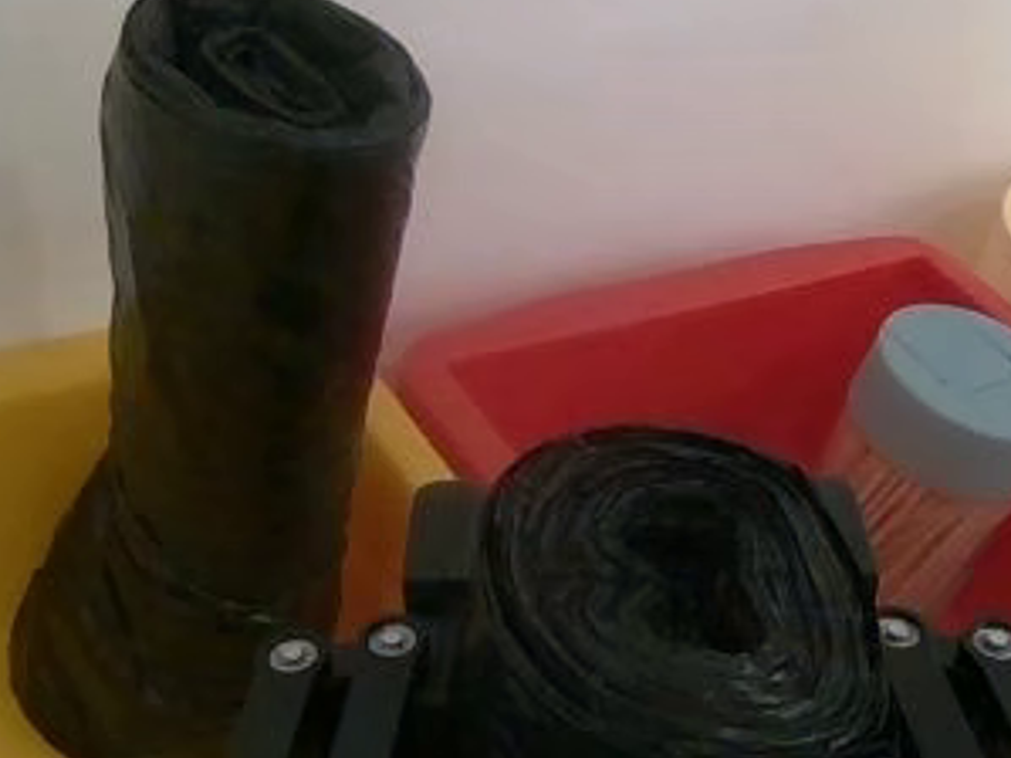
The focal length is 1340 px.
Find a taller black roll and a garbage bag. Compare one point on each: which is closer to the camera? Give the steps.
Taller black roll: pixel (241, 373), depth ≈ 21.3 cm
Garbage bag: pixel (664, 560), depth ≈ 15.4 cm
Depths: 15.4 < 21.3
Answer: garbage bag
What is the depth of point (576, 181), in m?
0.324
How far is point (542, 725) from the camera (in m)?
0.133
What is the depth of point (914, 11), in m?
0.369
